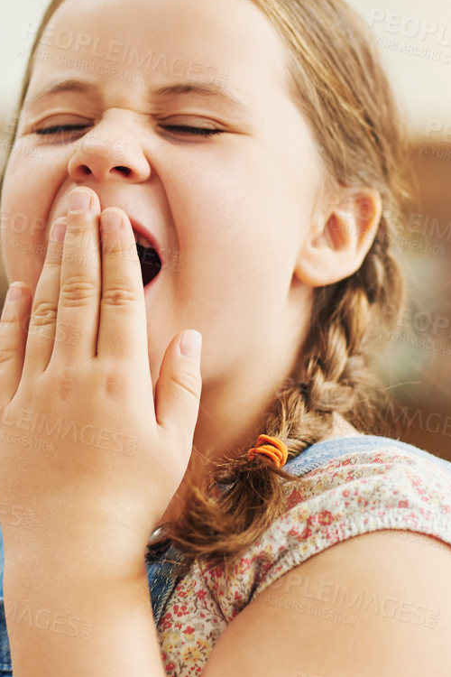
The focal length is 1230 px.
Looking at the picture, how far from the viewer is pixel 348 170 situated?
82 centimetres

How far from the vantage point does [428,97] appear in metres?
4.29

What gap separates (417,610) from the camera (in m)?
0.55

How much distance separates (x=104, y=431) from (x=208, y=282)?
0.42 ft

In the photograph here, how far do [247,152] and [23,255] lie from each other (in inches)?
5.7

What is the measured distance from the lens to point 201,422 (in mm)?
736

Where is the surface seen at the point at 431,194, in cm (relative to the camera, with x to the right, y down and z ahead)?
(70, -48, 435)

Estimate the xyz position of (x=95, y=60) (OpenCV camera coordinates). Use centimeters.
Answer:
(-7, -16, 72)

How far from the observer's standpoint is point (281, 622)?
558 mm

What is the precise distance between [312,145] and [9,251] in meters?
0.19

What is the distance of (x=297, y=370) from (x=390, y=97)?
247 mm

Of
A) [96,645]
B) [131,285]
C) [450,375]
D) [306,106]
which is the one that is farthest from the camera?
[450,375]

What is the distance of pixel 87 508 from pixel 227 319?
0.53 feet

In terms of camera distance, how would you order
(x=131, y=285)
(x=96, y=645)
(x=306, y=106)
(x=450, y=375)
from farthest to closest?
(x=450, y=375) → (x=306, y=106) → (x=131, y=285) → (x=96, y=645)

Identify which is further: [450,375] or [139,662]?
[450,375]

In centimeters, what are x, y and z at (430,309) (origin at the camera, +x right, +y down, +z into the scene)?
(68, -9, 419)

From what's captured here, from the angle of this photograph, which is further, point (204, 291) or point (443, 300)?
point (443, 300)

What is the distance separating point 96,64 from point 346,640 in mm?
365

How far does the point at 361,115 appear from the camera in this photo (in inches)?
33.1

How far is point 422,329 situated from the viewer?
3.82 m

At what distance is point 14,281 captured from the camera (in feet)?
2.39

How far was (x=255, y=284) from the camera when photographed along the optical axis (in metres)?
0.71

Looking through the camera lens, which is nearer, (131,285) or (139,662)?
(139,662)
